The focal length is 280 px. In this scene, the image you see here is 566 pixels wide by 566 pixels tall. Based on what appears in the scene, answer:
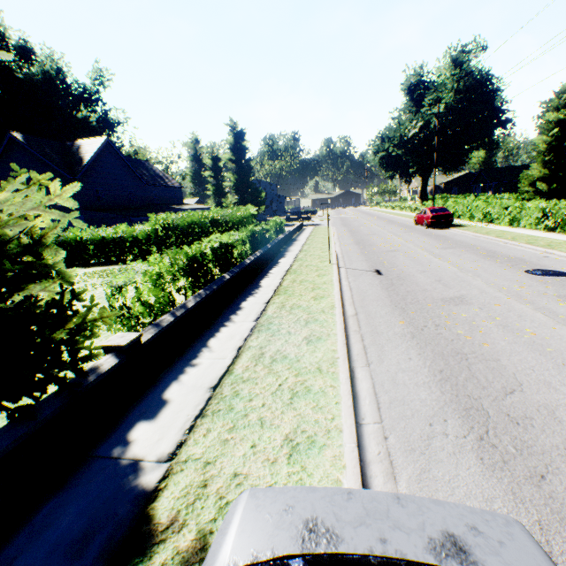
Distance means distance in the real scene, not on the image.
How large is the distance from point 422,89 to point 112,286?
59.8 m

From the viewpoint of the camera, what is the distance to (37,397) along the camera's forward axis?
3.82 meters

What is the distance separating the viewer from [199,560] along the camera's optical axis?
90.8 inches

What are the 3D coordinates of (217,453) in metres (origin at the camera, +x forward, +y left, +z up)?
(3.31, 0.76, -1.99)

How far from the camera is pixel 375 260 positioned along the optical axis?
1327 cm

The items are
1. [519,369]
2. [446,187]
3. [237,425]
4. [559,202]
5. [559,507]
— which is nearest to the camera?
[559,507]

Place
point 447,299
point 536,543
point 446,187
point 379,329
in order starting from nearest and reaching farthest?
point 536,543
point 379,329
point 447,299
point 446,187

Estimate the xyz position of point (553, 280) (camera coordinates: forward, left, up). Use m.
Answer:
(8.47, -8.09, 0.07)

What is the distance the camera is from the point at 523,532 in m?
1.44

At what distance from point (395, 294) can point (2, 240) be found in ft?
27.7

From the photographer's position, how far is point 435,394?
4129 millimetres

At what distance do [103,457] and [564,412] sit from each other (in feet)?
18.9

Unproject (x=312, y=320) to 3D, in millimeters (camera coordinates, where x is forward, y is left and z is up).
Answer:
(6820, -714, -906)

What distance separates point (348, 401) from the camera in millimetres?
3990

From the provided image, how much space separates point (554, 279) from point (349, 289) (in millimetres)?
6065

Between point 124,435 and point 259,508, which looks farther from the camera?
point 124,435

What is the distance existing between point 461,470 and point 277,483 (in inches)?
76.5

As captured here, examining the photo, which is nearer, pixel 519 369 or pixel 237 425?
pixel 237 425

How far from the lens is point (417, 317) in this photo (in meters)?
6.73

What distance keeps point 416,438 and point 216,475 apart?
93.7 inches

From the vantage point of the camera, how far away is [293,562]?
128 cm

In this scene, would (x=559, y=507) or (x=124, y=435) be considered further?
(x=124, y=435)

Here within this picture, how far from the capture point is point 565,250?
11594 millimetres
